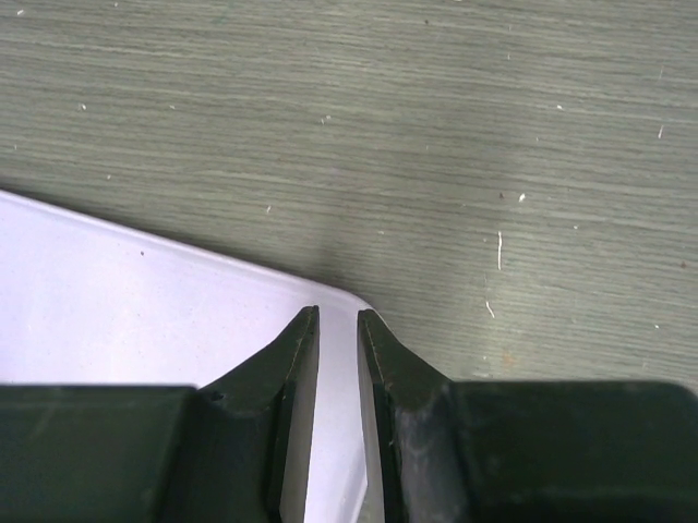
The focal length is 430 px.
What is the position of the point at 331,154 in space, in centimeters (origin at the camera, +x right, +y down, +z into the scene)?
(-0.5, -5.1, 19.3)

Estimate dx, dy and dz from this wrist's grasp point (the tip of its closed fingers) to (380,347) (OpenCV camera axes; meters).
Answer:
(0.011, 0.002, -0.046)

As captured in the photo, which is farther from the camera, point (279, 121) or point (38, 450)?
point (279, 121)

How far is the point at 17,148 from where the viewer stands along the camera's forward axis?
8.16 inches

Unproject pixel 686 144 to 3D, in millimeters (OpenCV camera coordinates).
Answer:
(145, -52, 179)

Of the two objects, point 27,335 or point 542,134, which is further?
point 27,335

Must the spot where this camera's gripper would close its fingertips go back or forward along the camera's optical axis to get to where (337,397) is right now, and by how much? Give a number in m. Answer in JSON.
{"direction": "forward", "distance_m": 0.049}

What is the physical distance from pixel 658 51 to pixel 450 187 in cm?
10.1

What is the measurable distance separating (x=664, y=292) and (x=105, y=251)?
0.26m

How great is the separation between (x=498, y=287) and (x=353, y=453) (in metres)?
0.10

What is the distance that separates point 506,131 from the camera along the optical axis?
185 millimetres

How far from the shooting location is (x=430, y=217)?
191 millimetres

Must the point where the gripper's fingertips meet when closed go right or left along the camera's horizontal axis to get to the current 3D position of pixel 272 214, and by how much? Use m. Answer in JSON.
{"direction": "left", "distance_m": 0.031}

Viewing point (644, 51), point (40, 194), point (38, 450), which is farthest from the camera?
point (40, 194)

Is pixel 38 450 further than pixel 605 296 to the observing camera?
No

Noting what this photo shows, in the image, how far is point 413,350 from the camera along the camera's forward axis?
0.20 metres

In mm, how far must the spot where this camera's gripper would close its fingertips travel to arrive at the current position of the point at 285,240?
62

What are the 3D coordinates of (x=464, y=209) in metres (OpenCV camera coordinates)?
(0.053, -0.025, 0.189)

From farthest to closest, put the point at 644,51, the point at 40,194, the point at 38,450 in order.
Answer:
the point at 40,194 → the point at 644,51 → the point at 38,450

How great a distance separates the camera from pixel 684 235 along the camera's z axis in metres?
0.18

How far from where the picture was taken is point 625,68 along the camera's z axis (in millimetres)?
179

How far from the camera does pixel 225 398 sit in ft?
0.24

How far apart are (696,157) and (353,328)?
16.3 centimetres

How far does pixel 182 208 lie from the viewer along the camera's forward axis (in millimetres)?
201

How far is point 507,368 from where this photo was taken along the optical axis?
7.54 inches

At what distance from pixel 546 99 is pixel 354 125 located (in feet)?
0.27

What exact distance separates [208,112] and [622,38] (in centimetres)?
18.2
